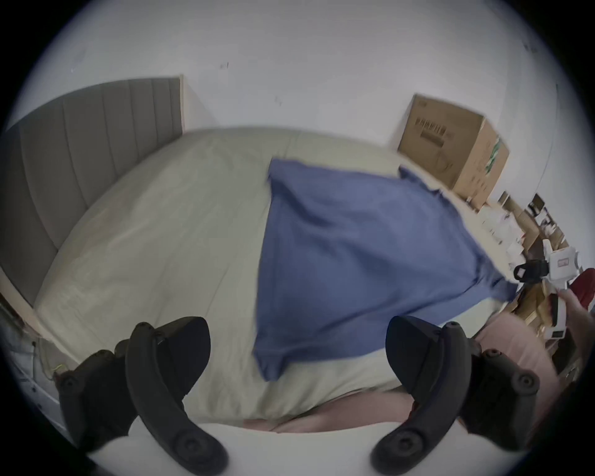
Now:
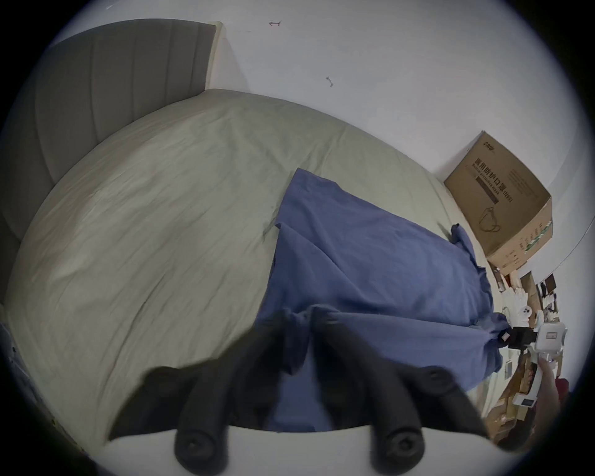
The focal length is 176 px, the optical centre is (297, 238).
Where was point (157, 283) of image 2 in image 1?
[209, 211]
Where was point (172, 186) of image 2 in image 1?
[200, 178]
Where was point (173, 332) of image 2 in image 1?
[223, 226]
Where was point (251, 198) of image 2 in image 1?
[250, 174]
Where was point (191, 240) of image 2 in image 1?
[224, 193]
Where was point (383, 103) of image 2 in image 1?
[324, 104]
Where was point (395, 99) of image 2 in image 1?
[332, 98]
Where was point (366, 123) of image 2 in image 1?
[316, 124]
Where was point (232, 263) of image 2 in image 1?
[250, 196]
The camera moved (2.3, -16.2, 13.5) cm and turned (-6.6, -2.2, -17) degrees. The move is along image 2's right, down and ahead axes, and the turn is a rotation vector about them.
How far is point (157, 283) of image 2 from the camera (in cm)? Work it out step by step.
Match in image 1: (209, 211)
Lens distortion: too large to triangulate
Estimated depth: about 13.5 cm
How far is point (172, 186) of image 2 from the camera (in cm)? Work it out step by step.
Match in image 1: (200, 178)
Lens distortion: too large to triangulate
Estimated depth: about 20.3 cm
